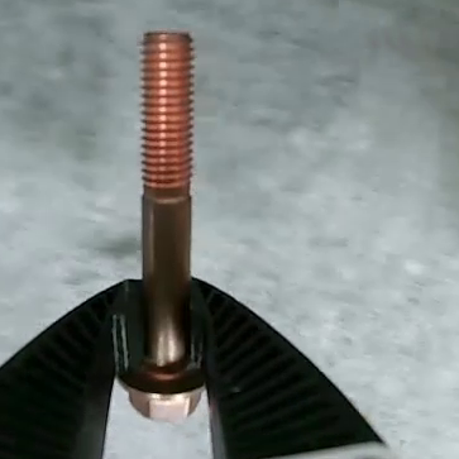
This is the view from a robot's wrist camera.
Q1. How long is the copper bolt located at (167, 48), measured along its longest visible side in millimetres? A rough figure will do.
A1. About 68 mm

